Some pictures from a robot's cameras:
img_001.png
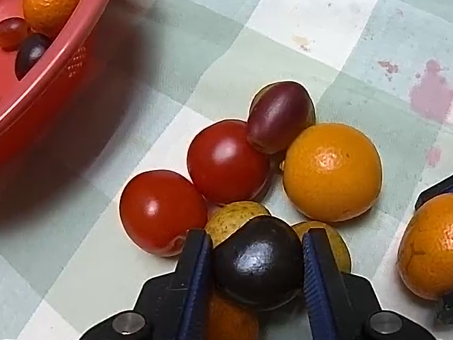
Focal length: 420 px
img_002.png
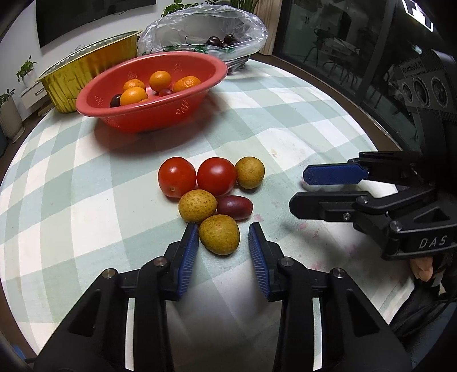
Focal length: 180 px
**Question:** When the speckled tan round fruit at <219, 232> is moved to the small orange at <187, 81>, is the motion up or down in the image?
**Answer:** Up

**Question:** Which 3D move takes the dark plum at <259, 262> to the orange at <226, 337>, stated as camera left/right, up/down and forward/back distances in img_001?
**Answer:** Left 10 mm, down 26 mm, forward 3 mm

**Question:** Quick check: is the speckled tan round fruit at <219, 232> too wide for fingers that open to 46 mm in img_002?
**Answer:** No

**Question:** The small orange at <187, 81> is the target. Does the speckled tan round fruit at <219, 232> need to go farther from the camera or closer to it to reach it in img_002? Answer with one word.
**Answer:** Farther

